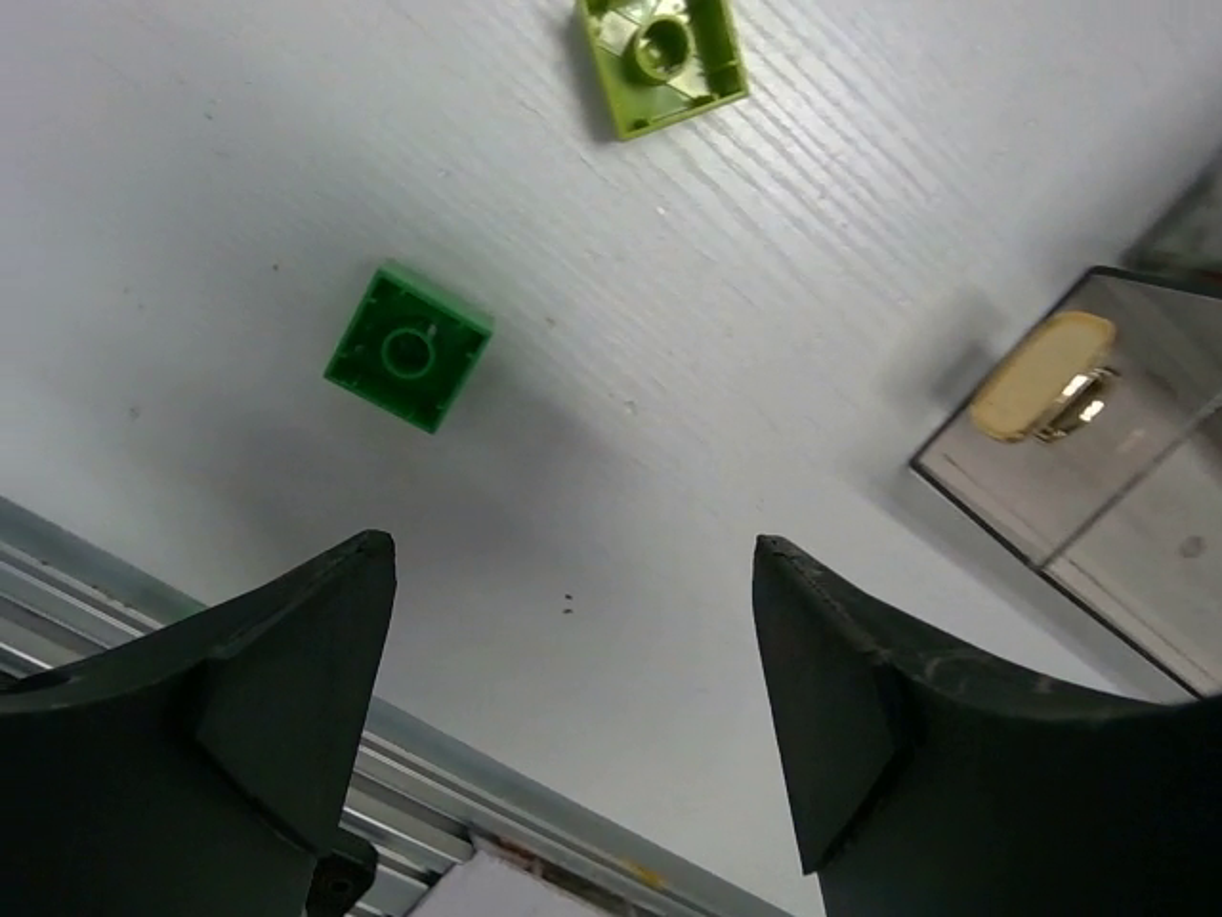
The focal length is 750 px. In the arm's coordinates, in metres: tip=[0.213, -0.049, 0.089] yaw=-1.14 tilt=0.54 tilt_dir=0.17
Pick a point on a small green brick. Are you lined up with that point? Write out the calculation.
Small green brick: pixel (405, 348)
Where the gripper would land: (541, 428)
Offset right in the picture ≈ -0.035 m
Offset up in the picture ≈ 0.028 m
Picture right, in the arm's axes = (cos(yaw), sin(yaw)) = (cos(-1.14), sin(-1.14)) = (0.418, -0.909)
Picture up, in the arm's axes = (-sin(yaw), cos(yaw)) = (0.909, 0.418)
Move = offset right × picture right + offset up × picture up = -0.035 × (0.418, -0.909) + 0.028 × (0.909, 0.418) = (0.011, 0.044) m
Target = tip + move = (0.213, -0.049) + (0.011, 0.044) = (0.224, -0.005) m
Length of the move = √(0.011² + 0.044²) = 0.045 m
Lined up (within 0.02 m)? 0.045 ≥ 0.02, so no
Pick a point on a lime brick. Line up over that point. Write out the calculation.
Lime brick: pixel (659, 48)
Where the gripper would land: (541, 428)
Offset right in the picture ≈ 0.031 m
Offset up in the picture ≈ 0.098 m
Picture right, in the arm's axes = (cos(yaw), sin(yaw)) = (cos(-1.14), sin(-1.14)) = (0.418, -0.909)
Picture up, in the arm's axes = (-sin(yaw), cos(yaw)) = (0.909, 0.418)
Move = offset right × picture right + offset up × picture up = 0.031 × (0.418, -0.909) + 0.098 × (0.909, 0.418) = (0.102, 0.013) m
Target = tip + move = (0.213, -0.049) + (0.102, 0.013) = (0.315, -0.036) m
Length of the move = √(0.102² + 0.013²) = 0.103 m
Already lined up (within 0.02 m)? 0.103 ≥ 0.02, so no
